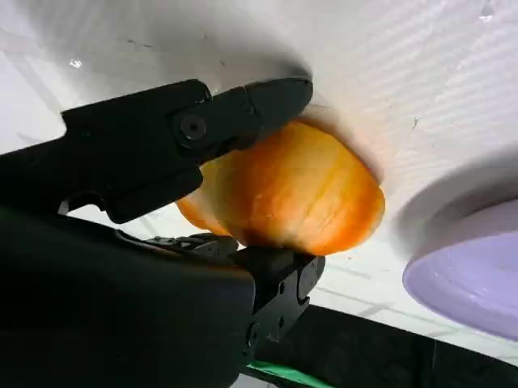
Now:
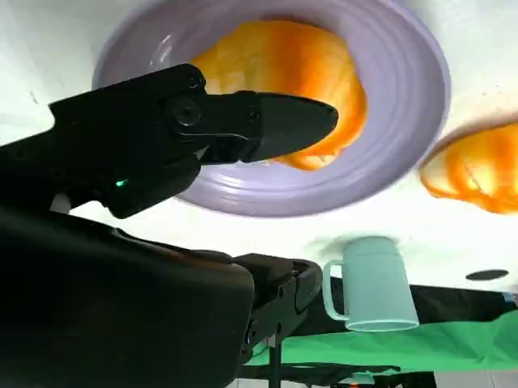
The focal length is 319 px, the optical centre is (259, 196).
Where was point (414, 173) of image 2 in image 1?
out of view
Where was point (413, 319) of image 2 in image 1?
out of view
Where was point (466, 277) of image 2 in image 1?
out of view
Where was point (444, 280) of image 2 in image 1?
out of view
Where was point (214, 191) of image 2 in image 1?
[471, 303]
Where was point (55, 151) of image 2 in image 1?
on the gripper
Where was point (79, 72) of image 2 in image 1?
[390, 187]
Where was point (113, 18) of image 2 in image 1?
[490, 155]
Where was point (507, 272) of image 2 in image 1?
out of view
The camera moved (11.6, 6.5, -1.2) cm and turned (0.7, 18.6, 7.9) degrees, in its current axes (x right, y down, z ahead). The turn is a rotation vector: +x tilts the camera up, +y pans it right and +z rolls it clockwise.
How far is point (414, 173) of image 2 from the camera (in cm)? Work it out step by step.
Same point in image 1: out of view, so can't triangulate
Estimated depth: about 25.6 cm
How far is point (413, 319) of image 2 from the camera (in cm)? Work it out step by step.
Same point in image 1: out of view, so can't triangulate
Estimated depth: about 33.0 cm
